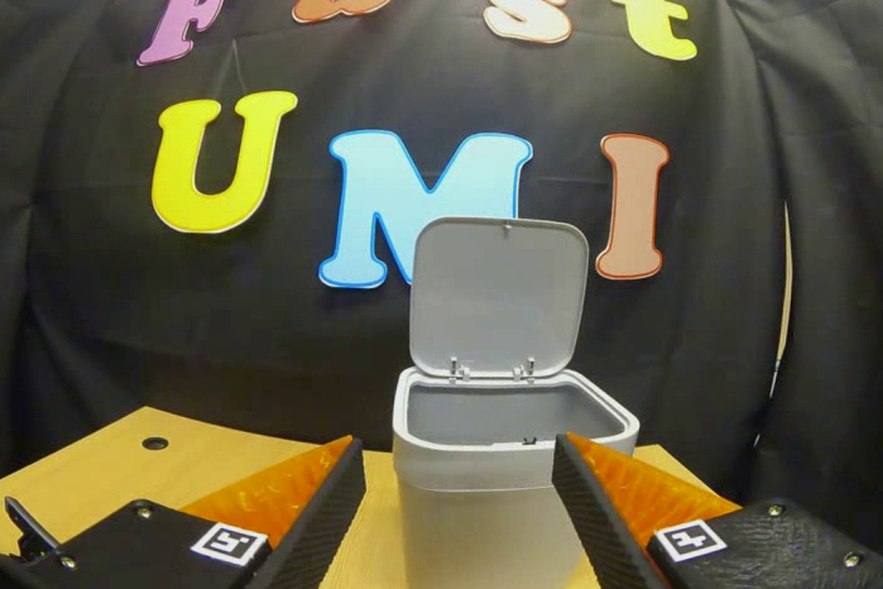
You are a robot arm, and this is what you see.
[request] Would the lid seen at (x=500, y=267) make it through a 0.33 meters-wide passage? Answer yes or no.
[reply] Yes
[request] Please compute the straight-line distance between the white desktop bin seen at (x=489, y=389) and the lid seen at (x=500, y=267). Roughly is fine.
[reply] Approximately 0.16 meters
